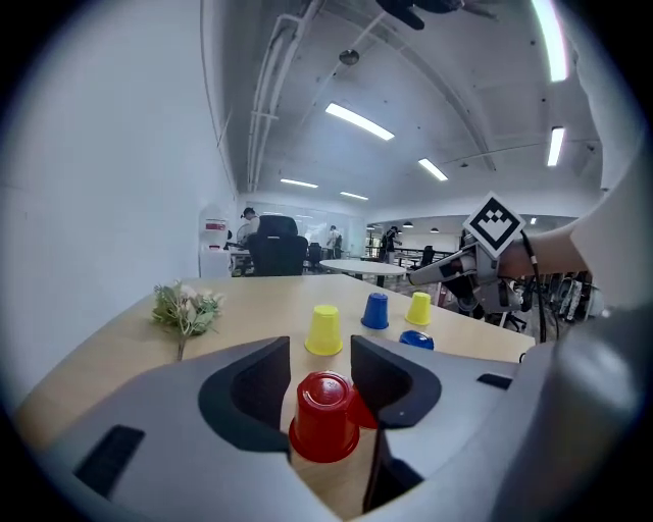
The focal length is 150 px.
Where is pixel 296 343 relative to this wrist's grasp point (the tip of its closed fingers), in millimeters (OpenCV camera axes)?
(-61, 113, 176)

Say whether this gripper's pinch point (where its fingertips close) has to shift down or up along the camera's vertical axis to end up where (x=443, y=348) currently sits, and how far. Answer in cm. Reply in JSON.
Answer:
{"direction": "down", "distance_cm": 13.4}

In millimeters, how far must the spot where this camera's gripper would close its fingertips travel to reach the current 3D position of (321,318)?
158

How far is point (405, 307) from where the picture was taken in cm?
49.4

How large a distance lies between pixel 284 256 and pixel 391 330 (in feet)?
3.419

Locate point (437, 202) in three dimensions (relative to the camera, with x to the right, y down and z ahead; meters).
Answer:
(3.710, -1.902, 4.156)

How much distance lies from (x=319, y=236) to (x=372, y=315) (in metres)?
5.615

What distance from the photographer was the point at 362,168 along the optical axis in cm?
458.3

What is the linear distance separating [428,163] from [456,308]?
9.698ft

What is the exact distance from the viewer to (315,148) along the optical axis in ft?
12.228

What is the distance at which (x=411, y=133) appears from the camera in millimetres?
2569

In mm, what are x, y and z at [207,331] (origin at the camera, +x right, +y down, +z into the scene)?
(-254, 157, 275)

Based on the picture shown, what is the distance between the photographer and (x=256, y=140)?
212.9cm

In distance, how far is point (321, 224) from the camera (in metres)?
5.817

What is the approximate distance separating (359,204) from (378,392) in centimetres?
656.3

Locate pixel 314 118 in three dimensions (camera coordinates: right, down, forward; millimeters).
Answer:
(-173, -3036, 2589)

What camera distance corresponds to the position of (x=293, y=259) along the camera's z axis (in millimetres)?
1266

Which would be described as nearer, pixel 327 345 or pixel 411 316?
pixel 327 345

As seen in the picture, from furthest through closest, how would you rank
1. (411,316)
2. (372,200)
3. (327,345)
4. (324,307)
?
(372,200), (411,316), (324,307), (327,345)

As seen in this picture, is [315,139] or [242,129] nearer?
[242,129]

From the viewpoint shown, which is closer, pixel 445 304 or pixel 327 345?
pixel 327 345

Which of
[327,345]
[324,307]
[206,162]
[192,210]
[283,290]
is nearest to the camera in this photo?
[327,345]

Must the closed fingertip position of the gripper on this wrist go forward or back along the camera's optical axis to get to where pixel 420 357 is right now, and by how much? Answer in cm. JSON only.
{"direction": "back", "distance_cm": 5.1}

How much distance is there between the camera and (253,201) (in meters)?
4.785

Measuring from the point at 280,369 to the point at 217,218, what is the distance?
5.476 feet

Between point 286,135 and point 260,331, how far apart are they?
174.23 inches

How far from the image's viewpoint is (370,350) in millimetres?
77
